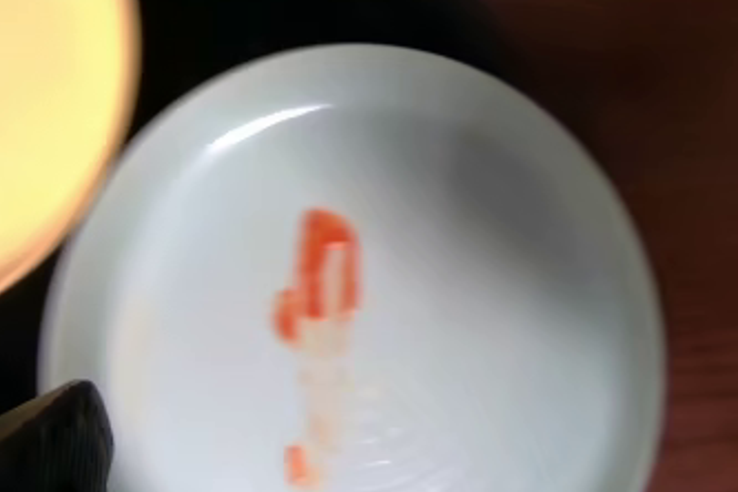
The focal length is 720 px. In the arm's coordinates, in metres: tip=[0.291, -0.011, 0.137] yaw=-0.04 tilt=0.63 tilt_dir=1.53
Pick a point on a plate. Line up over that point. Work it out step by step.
Plate: at (355, 322)
Spot straight below the gripper: (458, 382)
Offset right in the image ≈ -0.033 m
Offset up in the image ≈ 0.018 m
Image right, in the arm's axes = (cos(yaw), sin(yaw)) = (cos(-0.04), sin(-0.04)) = (0.999, -0.040)
Image up, in the arm's axes = (-sin(yaw), cos(yaw)) = (0.040, 0.999)
Move = offset right * image right + offset up * image up = -0.033 * (0.999, -0.040) + 0.018 * (0.040, 0.999) = (-0.032, 0.019) m
New position = tip + move = (0.291, -0.011) + (-0.032, 0.019) = (0.259, 0.008) m
Distance to move = sqrt((-0.032)^2 + 0.019^2) = 0.037 m
Lined up to begin with (within 0.02 m)? 0.037 >= 0.02, so no
